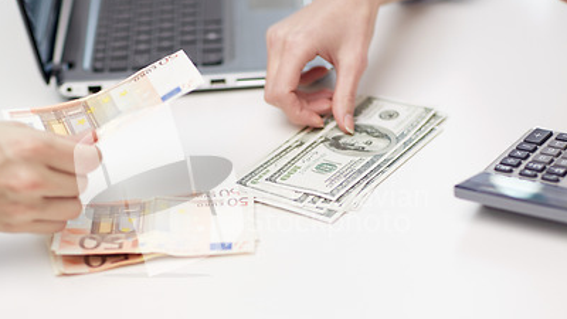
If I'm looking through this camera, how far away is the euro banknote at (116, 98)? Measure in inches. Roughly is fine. 33 in.
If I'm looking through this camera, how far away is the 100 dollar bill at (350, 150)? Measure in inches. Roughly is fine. 34 in.
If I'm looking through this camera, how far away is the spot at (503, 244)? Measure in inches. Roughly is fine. 29 in.
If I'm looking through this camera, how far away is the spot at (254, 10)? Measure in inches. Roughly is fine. 41 in.
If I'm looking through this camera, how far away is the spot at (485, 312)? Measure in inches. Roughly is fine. 27 in.
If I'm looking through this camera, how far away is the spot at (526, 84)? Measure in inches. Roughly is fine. 36 in.
